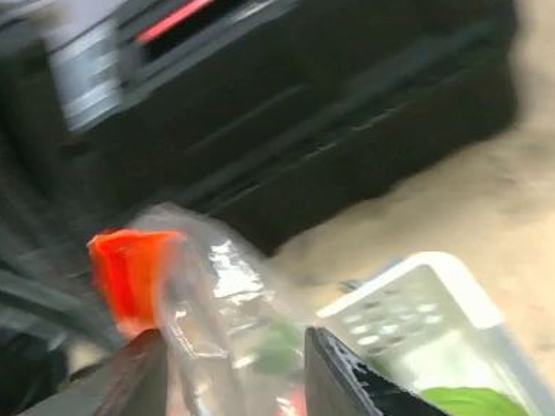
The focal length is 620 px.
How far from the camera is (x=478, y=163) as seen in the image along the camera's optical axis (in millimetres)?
525

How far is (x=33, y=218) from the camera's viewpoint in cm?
19.4

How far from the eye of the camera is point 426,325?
17.20 inches

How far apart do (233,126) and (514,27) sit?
21.2 cm

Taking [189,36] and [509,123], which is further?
[509,123]

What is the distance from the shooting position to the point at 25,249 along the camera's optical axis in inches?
7.74

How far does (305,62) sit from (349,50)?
3.2cm

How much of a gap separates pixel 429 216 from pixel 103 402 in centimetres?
45.2

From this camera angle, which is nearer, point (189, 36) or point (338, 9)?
point (338, 9)

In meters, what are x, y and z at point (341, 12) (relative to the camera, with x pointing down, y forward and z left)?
(-0.133, 0.420, -0.043)

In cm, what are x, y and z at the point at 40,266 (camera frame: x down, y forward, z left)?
(1.9, 20.0, 7.8)

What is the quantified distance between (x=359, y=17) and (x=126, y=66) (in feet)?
0.593

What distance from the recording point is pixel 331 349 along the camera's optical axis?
12.2cm

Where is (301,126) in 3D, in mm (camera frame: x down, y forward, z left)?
(-61, 463, -17)

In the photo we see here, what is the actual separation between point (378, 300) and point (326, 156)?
123 millimetres

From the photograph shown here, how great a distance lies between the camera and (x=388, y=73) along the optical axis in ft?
1.473

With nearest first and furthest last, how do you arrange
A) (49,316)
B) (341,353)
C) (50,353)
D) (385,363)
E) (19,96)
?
(341,353)
(19,96)
(49,316)
(385,363)
(50,353)

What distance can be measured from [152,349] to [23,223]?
96mm

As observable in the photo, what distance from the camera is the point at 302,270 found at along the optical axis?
0.545m

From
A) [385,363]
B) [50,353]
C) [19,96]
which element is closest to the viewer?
[19,96]

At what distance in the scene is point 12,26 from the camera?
0.182 metres

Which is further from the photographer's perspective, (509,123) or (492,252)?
(509,123)

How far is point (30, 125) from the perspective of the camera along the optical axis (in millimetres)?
186
